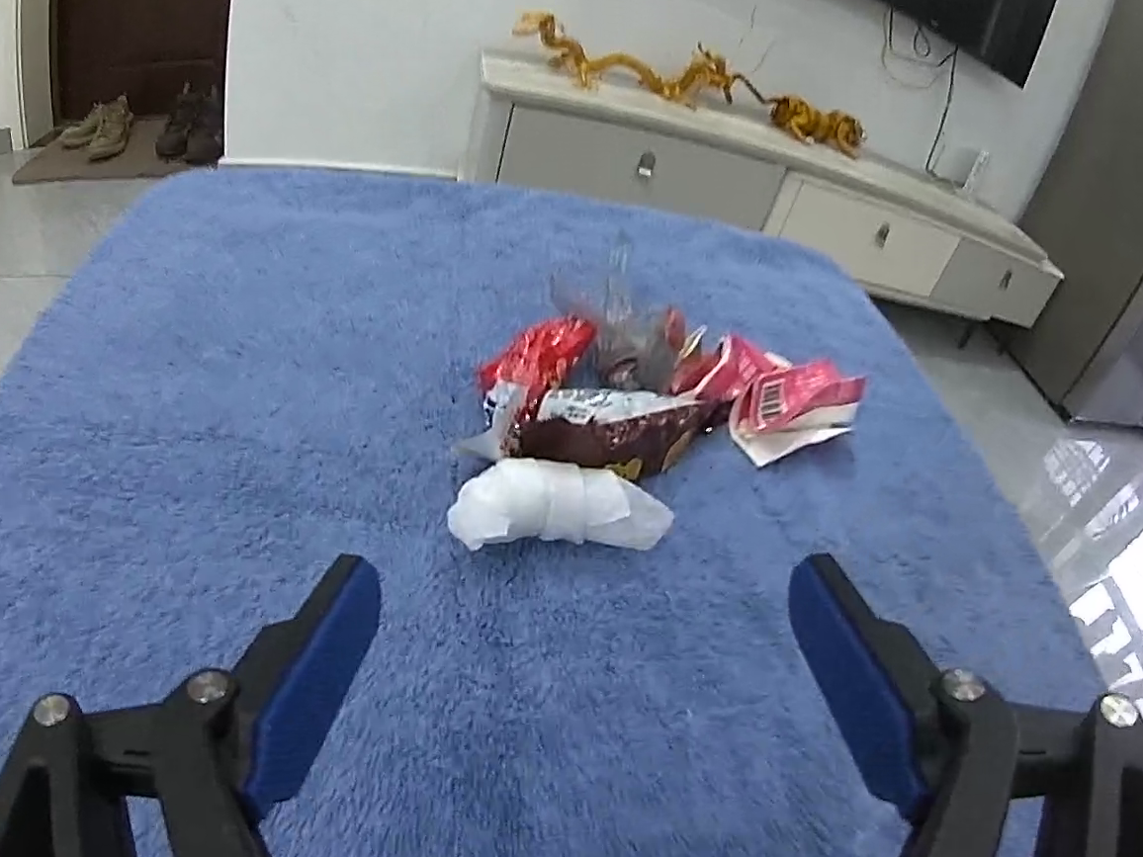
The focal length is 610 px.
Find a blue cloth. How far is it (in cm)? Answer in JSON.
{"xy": [580, 783], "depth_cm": 16.2}
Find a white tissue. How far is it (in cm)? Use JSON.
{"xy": [520, 497], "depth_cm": 20.9}
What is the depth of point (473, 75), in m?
1.199
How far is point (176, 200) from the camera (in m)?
0.344
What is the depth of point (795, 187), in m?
1.205
